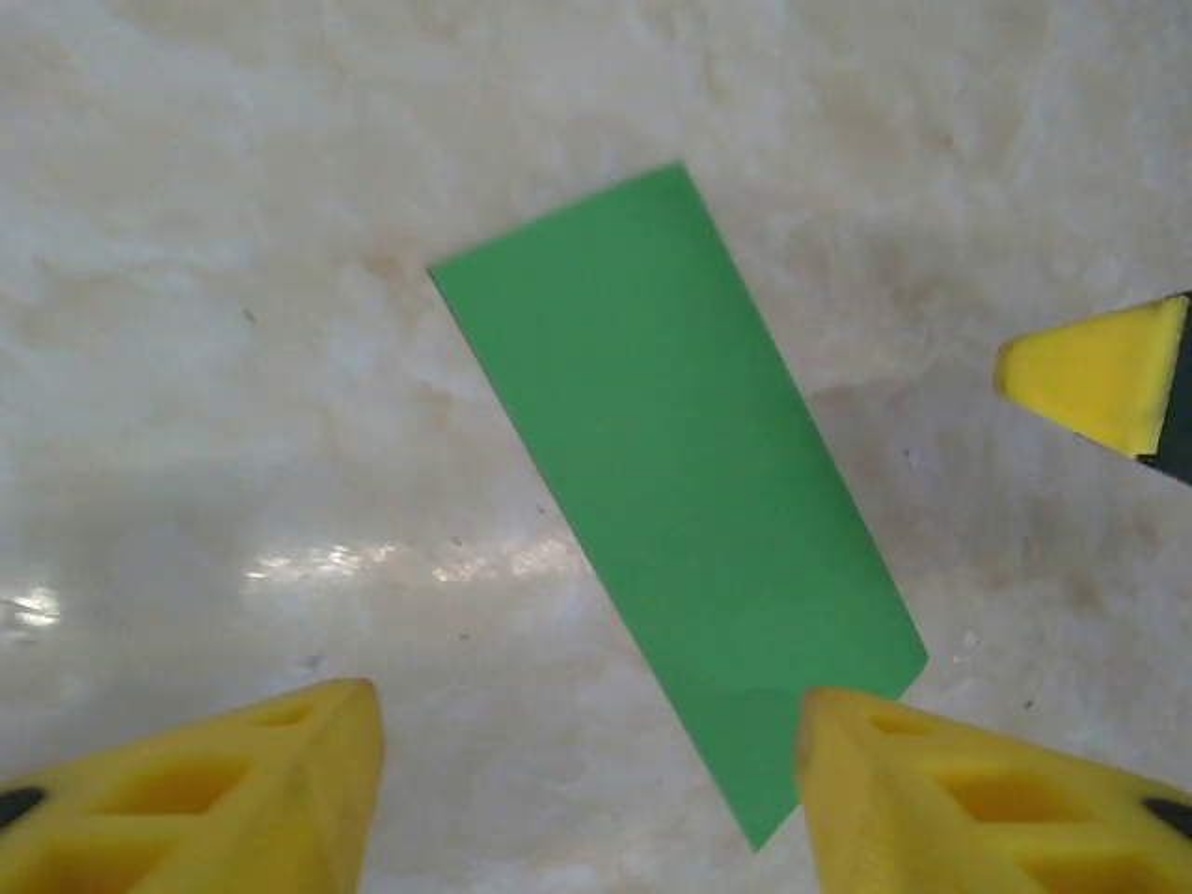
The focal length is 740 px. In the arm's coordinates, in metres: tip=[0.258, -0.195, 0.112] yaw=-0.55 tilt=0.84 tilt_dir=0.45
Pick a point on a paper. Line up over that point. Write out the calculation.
Paper: pixel (680, 466)
Going straight down, the gripper lands at: (380, 671)
Error right in the picture ≈ 0.089 m
Error up in the picture ≈ 0.059 m
Picture right, in the arm's axes = (cos(yaw), sin(yaw)) = (cos(-0.55), sin(-0.55)) = (0.853, -0.523)
Picture up, in the arm's axes = (-sin(yaw), cos(yaw)) = (0.523, 0.853)
Move = error right × picture right + error up × picture up = 0.089 × (0.853, -0.523) + 0.059 × (0.523, 0.853) = (0.107, 0.004) m
Target = tip + move = (0.258, -0.195) + (0.107, 0.004) = (0.365, -0.191) m
Distance to move = √(0.107² + 0.004²) = 0.107 m
Already lined up (within 0.02 m)? 0.107 ≥ 0.02, so no
